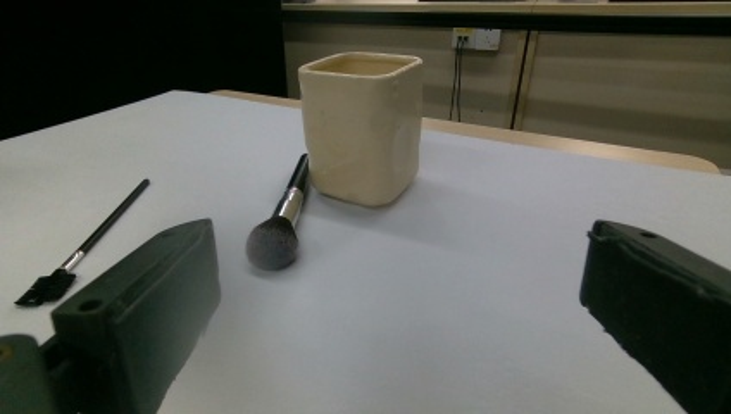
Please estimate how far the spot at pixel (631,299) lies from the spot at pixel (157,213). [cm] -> approx. 33.8 cm
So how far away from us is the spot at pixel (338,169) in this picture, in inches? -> approx. 11.9 in
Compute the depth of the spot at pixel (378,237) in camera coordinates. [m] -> approx. 0.282 m
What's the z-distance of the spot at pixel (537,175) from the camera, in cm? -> approx. 35.7 cm
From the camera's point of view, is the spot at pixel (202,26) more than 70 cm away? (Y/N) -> Y
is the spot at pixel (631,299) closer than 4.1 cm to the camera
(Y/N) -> N
